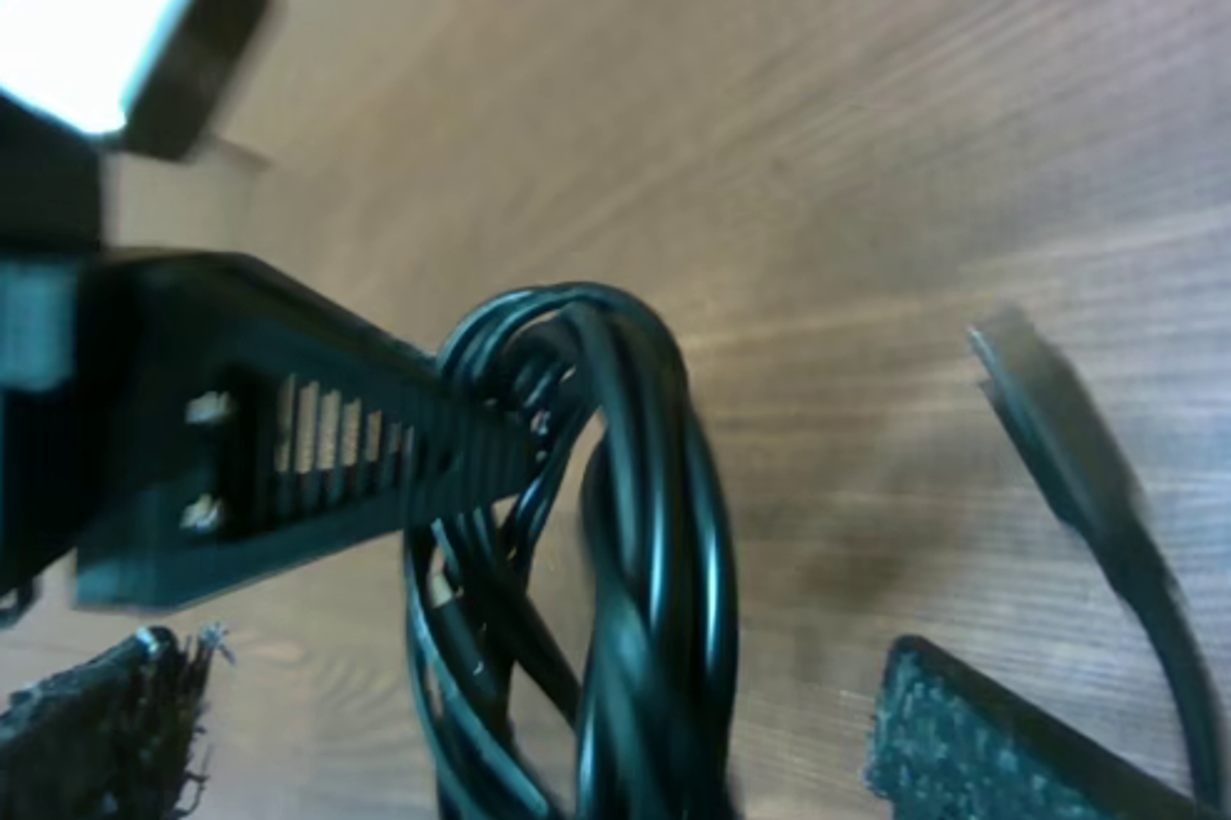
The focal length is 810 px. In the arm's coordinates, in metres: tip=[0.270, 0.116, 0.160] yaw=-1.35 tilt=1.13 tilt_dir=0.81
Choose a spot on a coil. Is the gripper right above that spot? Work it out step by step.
Coil: pixel (636, 532)
Spot straight below the gripper: (581, 677)
Error right in the picture ≈ 0.008 m
Error up in the picture ≈ 0.017 m
Picture right, in the arm's axes = (cos(yaw), sin(yaw)) = (cos(-1.35), sin(-1.35)) = (0.219, -0.976)
Picture up, in the arm's axes = (-sin(yaw), cos(yaw)) = (0.976, 0.219)
Move = error right * picture right + error up * picture up = 0.008 * (0.219, -0.976) + 0.017 * (0.976, 0.219) = (0.018, -0.004) m
Target = tip + move = (0.270, 0.116) + (0.018, -0.004) = (0.288, 0.112) m
Distance to move = sqrt(0.018^2 + (-0.004)^2) = 0.018 m
Lined up (within 0.02 m)? 0.018 < 0.02, so yes
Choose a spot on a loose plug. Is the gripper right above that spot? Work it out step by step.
Loose plug: pixel (1042, 395)
Spot straight below the gripper: (581, 677)
Error right in the picture ≈ 0.009 m
Error up in the picture ≈ 0.082 m
Picture right, in the arm's axes = (cos(yaw), sin(yaw)) = (cos(-1.35), sin(-1.35)) = (0.219, -0.976)
Picture up, in the arm's axes = (-sin(yaw), cos(yaw)) = (0.976, 0.219)
Move = error right * picture right + error up * picture up = 0.009 * (0.219, -0.976) + 0.082 * (0.976, 0.219) = (0.082, 0.009) m
Target = tip + move = (0.270, 0.116) + (0.082, 0.009) = (0.352, 0.125) m
Distance to move = sqrt(0.082^2 + 0.009^2) = 0.082 m
Lined up (within 0.02 m)? 0.082 >= 0.02, so no
